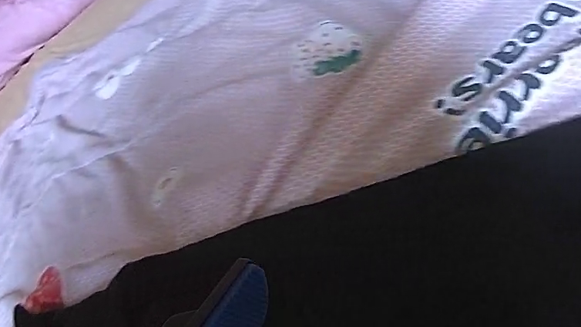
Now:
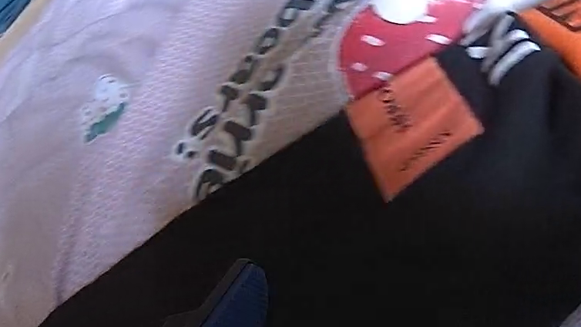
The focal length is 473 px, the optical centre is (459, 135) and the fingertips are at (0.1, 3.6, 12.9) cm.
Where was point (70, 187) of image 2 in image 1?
[290, 112]
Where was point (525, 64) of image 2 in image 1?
out of view
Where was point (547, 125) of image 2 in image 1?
out of view
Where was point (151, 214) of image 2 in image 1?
[399, 154]
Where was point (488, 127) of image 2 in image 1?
out of view
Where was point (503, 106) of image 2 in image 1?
out of view
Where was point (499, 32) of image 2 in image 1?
out of view
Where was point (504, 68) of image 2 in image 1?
out of view
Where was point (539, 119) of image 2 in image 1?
out of view
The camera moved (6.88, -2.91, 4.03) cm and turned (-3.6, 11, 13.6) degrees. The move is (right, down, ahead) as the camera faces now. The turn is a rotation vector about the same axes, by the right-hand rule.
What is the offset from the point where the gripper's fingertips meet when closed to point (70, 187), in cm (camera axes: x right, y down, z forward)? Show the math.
In image 1: (290, 112)
Lens distortion: too large to triangulate
Depth by eye ≈ 19.7 cm
Right of the camera ≈ -21.8 cm
Down from the camera ≈ 2.9 cm
From the fingertips = (right, down, depth) - fingertips = (-21.8, 2.9, 19.7) - (0.1, 3.6, 12.9) = (-21.9, -0.7, 6.8) cm
If I closed now, would that point be between the fingertips? no
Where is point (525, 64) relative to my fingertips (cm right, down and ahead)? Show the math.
In image 1: out of view, so can't triangulate
Depth by eye ≈ 15.0 cm
Right of the camera = (x - centre x) * depth / focal length = (525 - 459) * 15.0 / 473 = 2.1 cm
Down from the camera = (y - centre y) * depth / focal length = (64 - 135) * 15.0 / 473 = -2.3 cm
From the fingertips = (right, down, depth) - fingertips = (2.1, -2.3, 15.0) - (0.1, 3.6, 12.9) = (2.0, -5.9, 2.1) cm
If I closed now, would that point be between the fingertips? no
